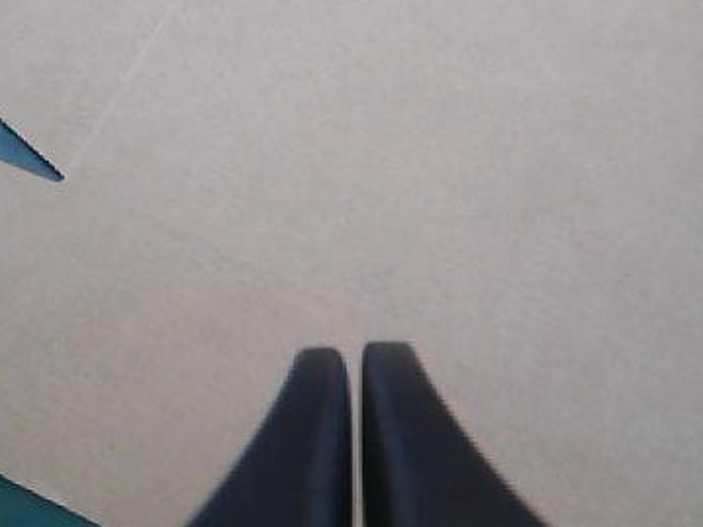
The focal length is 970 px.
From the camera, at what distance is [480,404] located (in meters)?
0.35

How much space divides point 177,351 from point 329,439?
0.874 feet

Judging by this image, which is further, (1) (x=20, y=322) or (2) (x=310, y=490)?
(1) (x=20, y=322)

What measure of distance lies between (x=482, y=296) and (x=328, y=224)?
6.4 cm

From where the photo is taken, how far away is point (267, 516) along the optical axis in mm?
82

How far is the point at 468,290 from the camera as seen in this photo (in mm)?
362

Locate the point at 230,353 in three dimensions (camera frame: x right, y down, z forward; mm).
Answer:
(-44, 32, 353)

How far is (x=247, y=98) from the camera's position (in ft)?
1.28

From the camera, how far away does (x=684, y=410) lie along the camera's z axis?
1.140 ft

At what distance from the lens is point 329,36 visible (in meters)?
0.40

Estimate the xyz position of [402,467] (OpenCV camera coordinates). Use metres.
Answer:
(0.005, 0.018, 0.090)

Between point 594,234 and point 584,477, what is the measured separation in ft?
0.29

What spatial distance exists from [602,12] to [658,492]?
195 millimetres

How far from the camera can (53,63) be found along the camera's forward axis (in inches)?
15.60

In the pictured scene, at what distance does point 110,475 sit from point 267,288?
0.08 meters

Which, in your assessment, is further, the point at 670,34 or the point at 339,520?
the point at 670,34

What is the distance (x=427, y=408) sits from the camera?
0.10 meters

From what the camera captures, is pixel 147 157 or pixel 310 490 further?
pixel 147 157

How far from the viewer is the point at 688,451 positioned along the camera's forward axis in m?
0.34

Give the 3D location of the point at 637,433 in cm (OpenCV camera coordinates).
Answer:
(9.8, 5.8, 34.4)

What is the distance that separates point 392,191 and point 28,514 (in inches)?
6.74
